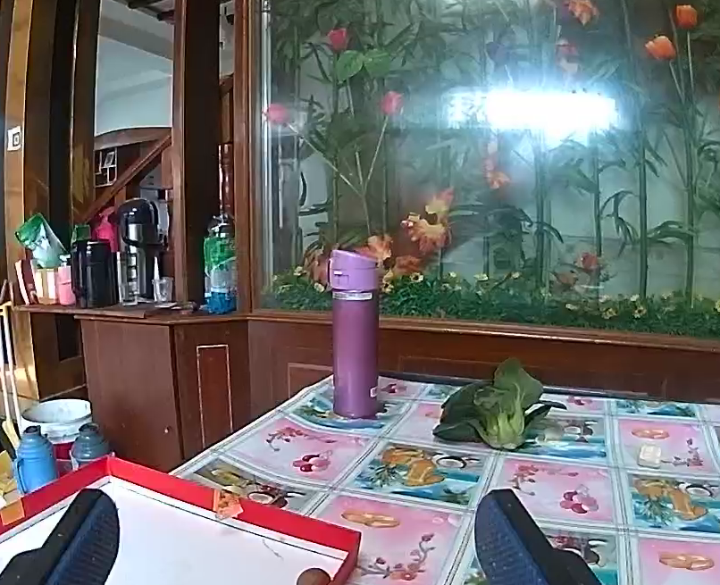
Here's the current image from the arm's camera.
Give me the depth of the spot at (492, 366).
1.489 m

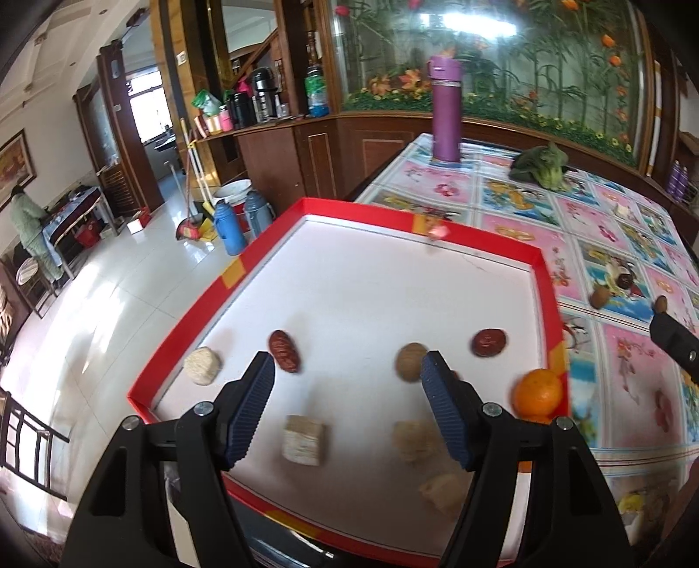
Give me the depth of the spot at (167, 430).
0.064 m

